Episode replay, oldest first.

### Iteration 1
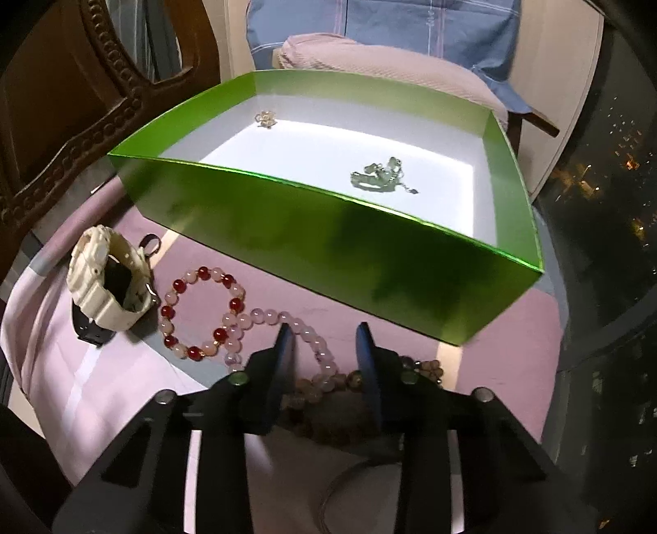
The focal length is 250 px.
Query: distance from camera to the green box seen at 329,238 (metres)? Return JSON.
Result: {"result_m": 0.098}
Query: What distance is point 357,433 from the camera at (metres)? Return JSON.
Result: {"result_m": 0.097}
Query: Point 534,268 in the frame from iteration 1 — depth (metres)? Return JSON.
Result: {"result_m": 0.061}
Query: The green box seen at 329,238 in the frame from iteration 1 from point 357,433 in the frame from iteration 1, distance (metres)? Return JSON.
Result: {"result_m": 0.088}

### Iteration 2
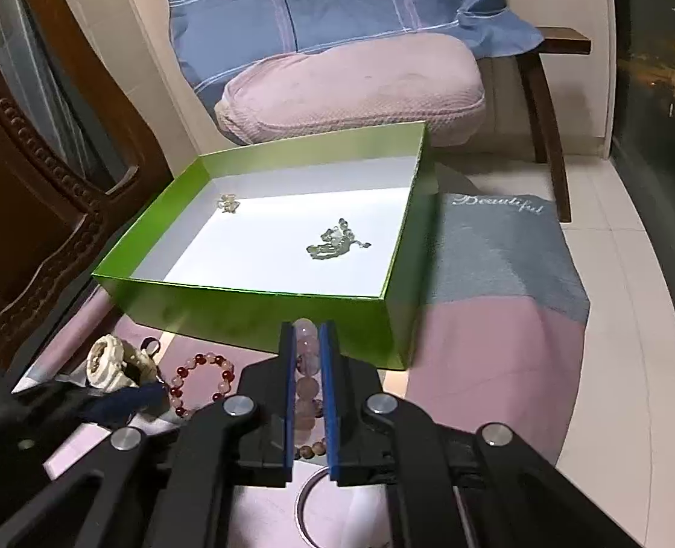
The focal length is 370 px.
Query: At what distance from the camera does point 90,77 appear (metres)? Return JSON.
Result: {"result_m": 0.308}
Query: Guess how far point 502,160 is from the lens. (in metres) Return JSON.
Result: {"result_m": 1.063}
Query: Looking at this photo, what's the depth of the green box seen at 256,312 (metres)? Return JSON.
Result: {"result_m": 0.226}
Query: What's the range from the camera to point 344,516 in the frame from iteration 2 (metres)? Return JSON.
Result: {"result_m": 0.174}
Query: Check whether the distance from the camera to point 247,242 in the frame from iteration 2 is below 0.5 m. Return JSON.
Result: {"result": true}

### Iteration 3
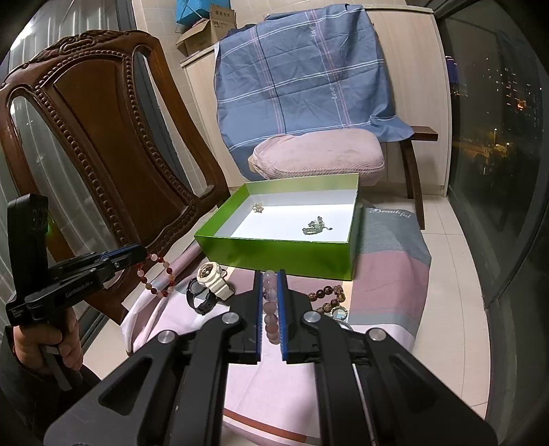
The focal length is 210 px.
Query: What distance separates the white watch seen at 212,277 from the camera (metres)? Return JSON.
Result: {"result_m": 0.289}
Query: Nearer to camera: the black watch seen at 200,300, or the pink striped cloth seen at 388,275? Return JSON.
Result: {"result": "pink striped cloth"}

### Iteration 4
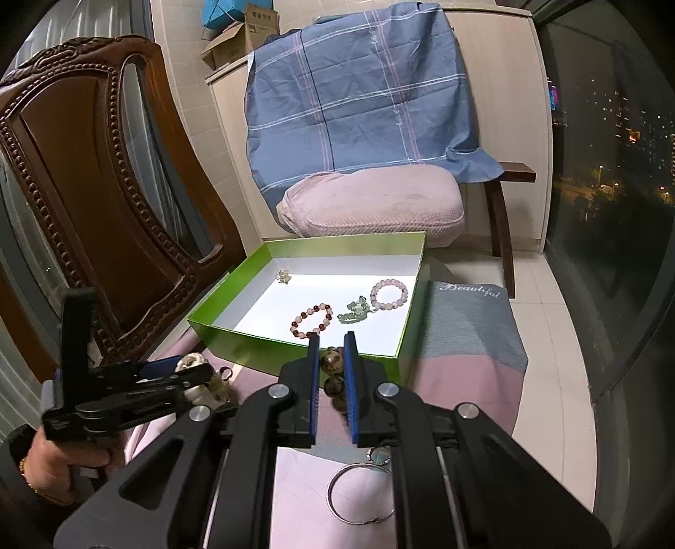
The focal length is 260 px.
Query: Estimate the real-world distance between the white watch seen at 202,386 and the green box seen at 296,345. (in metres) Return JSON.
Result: {"result_m": 0.110}
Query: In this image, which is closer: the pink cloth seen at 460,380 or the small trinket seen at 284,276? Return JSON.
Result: {"result": "pink cloth"}
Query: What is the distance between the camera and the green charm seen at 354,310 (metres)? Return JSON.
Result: {"result_m": 0.334}
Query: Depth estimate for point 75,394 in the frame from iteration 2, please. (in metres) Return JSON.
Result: {"result_m": 0.176}
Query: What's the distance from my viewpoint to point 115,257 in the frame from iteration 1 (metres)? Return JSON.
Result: {"result_m": 0.125}
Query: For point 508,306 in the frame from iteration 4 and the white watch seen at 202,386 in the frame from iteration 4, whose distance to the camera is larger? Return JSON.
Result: {"result": "point 508,306 in the frame from iteration 4"}
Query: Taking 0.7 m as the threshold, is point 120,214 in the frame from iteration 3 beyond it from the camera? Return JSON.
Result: {"result": false}
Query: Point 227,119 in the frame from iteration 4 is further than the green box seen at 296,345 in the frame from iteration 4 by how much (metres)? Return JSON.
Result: {"result_m": 0.907}
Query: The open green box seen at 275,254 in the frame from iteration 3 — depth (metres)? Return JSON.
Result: {"result_m": 0.305}
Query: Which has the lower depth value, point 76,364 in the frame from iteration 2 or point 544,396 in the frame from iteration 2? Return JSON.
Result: {"result": "point 544,396 in the frame from iteration 2"}
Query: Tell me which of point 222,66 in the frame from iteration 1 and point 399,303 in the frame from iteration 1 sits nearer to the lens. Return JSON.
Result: {"result": "point 399,303 in the frame from iteration 1"}
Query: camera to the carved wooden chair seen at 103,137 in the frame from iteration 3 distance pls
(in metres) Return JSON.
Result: {"result_m": 0.263}
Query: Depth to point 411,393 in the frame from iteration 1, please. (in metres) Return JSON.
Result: {"result_m": 0.071}
